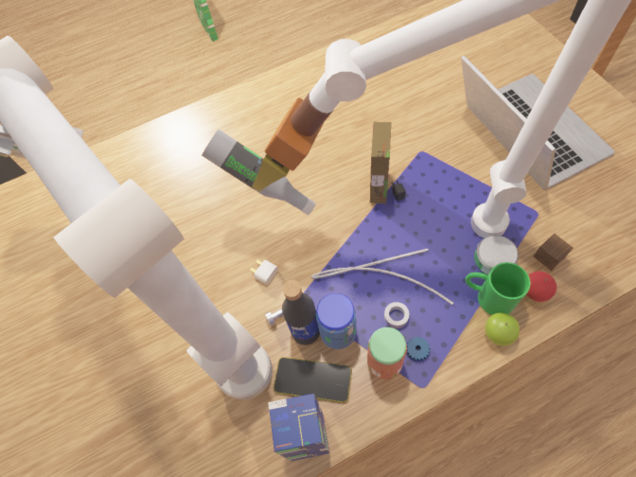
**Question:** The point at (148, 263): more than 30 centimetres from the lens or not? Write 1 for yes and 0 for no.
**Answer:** 1

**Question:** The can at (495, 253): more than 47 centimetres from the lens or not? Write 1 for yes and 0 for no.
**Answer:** 1

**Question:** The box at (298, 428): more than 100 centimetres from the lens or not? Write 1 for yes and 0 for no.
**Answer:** 0

